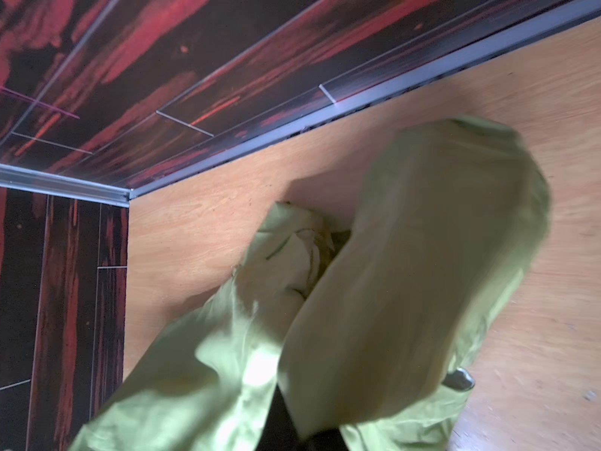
1. is the surface at [145, 299] nearer to camera compared to the surface at [227, 173]
Answer yes or no.
No
2. is the surface at [112, 182] nearer to camera compared to the surface at [417, 73]
Answer yes or no.
No
3. is the surface at [240, 97] nearer to camera compared to the surface at [218, 60]
Answer yes or no.
No
4. how far is the surface at [112, 182] from the surface at [240, 97] in real life
Give it in inches. Reply in plain English.
Just about 21.2 inches.
5. Compute the depth of the surface at [385, 53] in camera coordinates. Give it in inches. Reply in plain English.
The surface at [385, 53] sits about 12.5 inches away.
6. Work out how far the surface at [227, 173] is from the surface at [385, 53]. Give it in inches. Reply in plain English.
I get 13.2 inches.
7. Could you tell me how far apart the surface at [218, 60] and the surface at [145, 299] really are in inches? Reply in plain English.
Roughly 22.2 inches.
